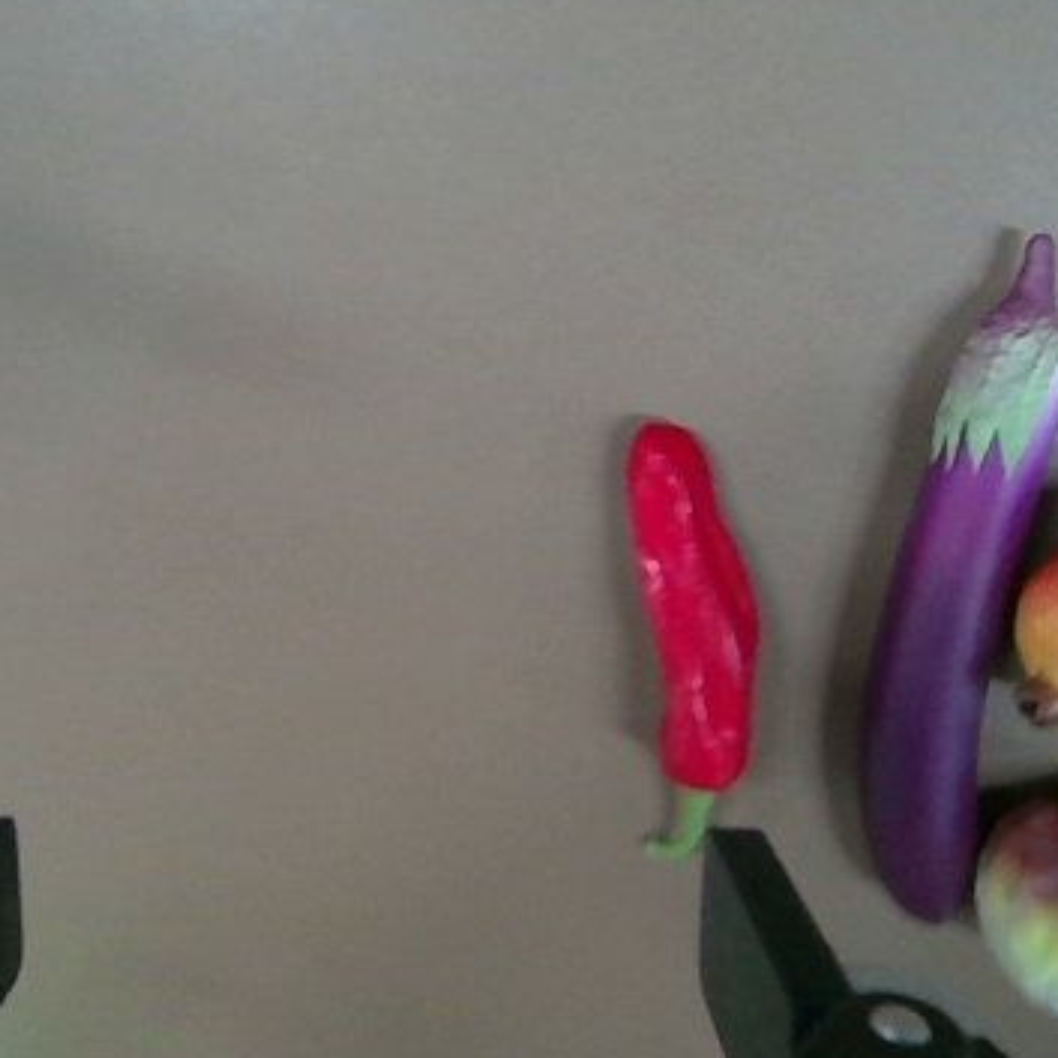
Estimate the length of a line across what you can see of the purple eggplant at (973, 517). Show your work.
Physical span ≈ 24.4 cm
Opposite edges: (894, 897), (1032, 237)
Span in pixels = √((1032 − 894)² + (897 − 237)²) = 674 px
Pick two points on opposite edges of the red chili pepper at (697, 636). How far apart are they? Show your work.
Physical span ≈ 3.6 cm
Opposite edges: (657, 639), (758, 633)
Span in pixels = √((758 − 657)² + (639 − 633)²) = 101 px
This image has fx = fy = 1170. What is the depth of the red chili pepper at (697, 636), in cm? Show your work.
Depth = focal length × physical span / span in pixels = 1170 × 3.6 / 101 = 41.7 cm
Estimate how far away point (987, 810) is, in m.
0.442
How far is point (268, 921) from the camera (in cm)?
51.2
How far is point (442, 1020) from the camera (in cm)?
50.9
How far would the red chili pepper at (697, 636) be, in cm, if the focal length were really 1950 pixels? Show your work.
Depth = focal length × physical span / span in pixels = 1950 × 3.6 / 101 = 69.5 cm
